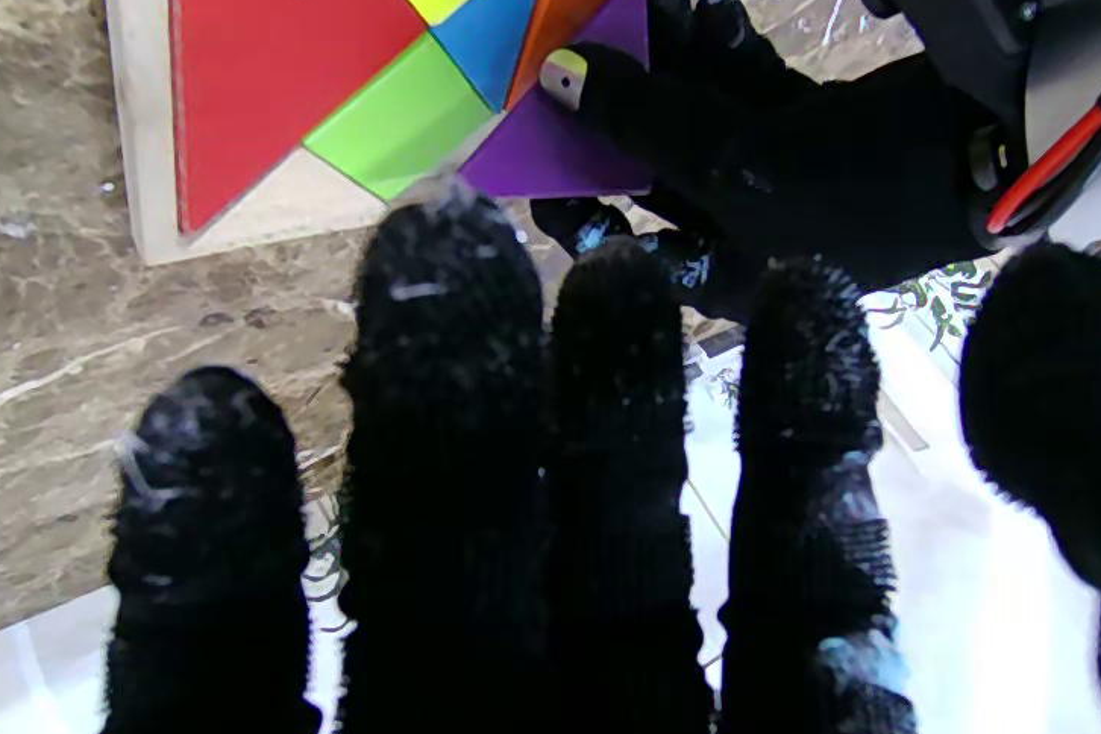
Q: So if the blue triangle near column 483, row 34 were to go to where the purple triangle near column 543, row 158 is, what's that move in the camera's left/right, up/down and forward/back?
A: right by 1.8 cm / down by 3.8 cm / back by 0.3 cm
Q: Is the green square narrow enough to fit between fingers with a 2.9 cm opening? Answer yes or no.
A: no
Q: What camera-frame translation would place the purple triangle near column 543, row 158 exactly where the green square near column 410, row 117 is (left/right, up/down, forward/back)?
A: left by 4.2 cm / up by 1.9 cm / forward by 1.8 cm
